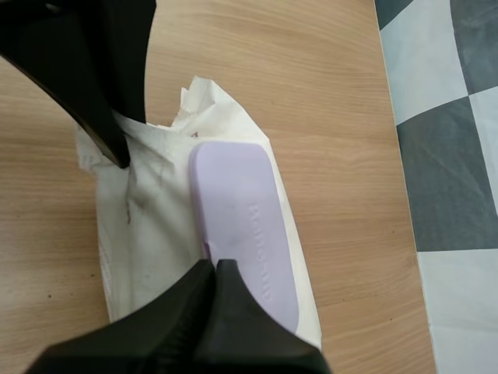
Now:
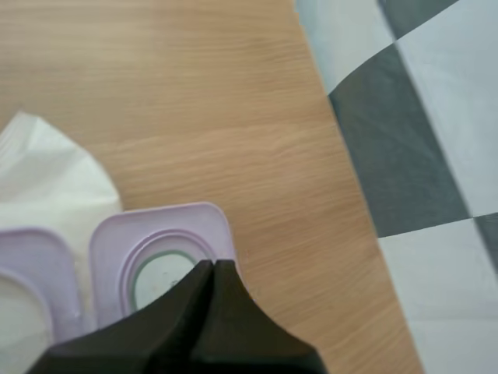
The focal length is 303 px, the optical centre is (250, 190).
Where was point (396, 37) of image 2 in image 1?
[471, 92]
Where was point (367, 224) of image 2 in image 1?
[411, 237]
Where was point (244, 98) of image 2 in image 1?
[337, 114]
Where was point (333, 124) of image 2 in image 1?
[397, 150]
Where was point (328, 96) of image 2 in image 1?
[397, 126]
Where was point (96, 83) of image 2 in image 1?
[240, 80]
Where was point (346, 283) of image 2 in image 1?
[389, 280]
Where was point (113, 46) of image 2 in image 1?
[254, 53]
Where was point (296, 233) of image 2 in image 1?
[358, 230]
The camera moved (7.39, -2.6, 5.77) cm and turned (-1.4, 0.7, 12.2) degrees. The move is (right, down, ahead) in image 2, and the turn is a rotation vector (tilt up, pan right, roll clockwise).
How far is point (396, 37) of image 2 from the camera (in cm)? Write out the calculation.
Same point in image 1: (471, 92)
Lens distortion: small
Corrected for the turn = (471, 92) rotated by (1.4, -0.7, -12.2) degrees = (441, 40)
Parallax in x = 441 - 396 = 45 px
Pixels from centre = 441 - 250 = 191 px
Depth = (focal length * move right - pixels from centre * move ahead) / parallax = (303 * 7.39 - 191 * 5.77) / 45 = (2239.17 - 1102.07) / 45 = 1137.1 / 45 = 25.3 cm
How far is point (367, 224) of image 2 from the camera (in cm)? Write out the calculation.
Same point in image 1: (411, 237)
Lens distortion: small
Corrected for the turn = (411, 237) rotated by (1.4, -0.7, -12.2) degrees = (411, 195)
Parallax in x = 411 - 367 = 44 px
Pixels from centre = 411 - 250 = 161 px
Depth = (focal length * move right - pixels from centre * move ahead) / parallax = (303 * 7.39 - 161 * 5.77) / 44 = (2239.17 - 928.97) / 44 = 1310.2 / 44 = 29.8 cm
